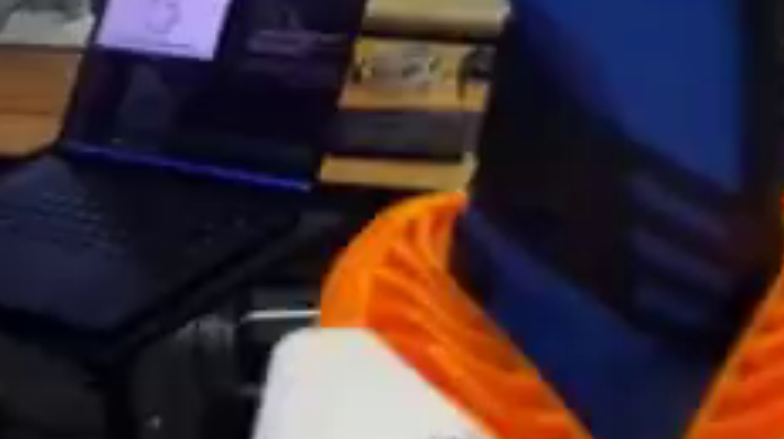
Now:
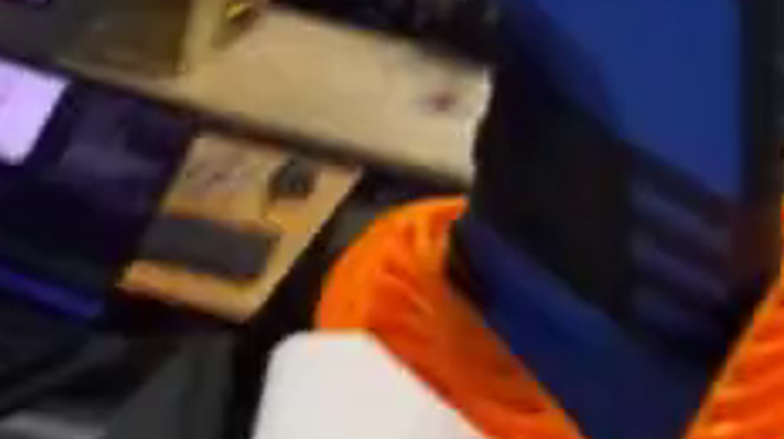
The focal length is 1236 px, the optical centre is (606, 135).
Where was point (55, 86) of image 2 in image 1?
out of view
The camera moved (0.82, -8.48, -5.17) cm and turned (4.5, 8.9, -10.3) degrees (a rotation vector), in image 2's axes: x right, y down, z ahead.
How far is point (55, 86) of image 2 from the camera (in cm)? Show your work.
Same point in image 1: out of view, so can't triangulate
Depth: about 115.8 cm
